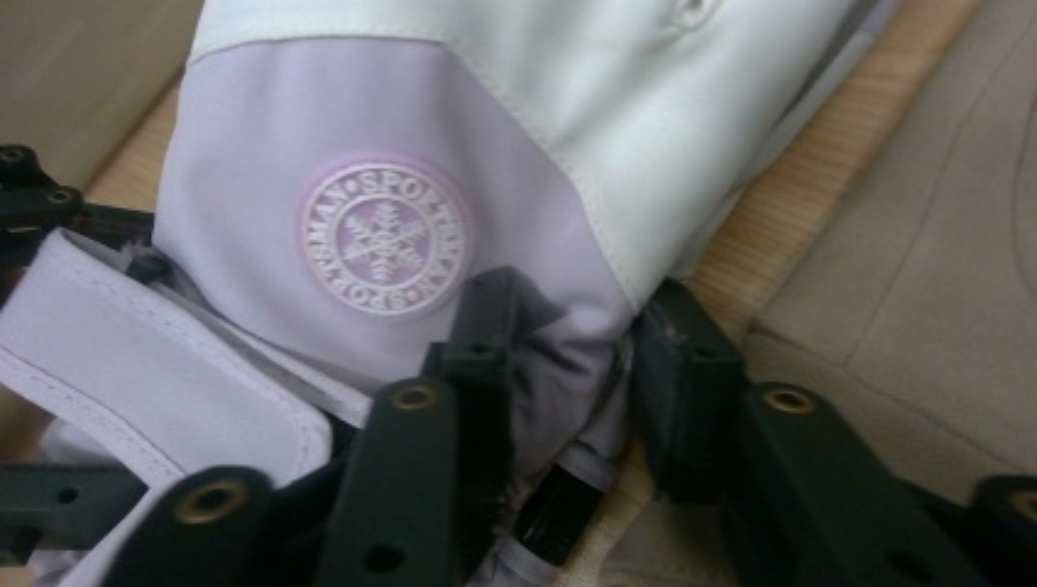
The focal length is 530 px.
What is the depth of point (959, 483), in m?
0.087
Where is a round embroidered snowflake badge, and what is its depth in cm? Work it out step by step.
Location: (387, 238)
Edge pixels: (304, 238), (468, 238)
Span in pixels = 468 - 304 = 164 px
Actual span: about 2.9 cm
Depth = focal length * actual span / span in pixels = 530 * 2.9 / 164 = 9.4 cm
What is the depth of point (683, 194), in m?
0.091
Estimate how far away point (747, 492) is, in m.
0.071
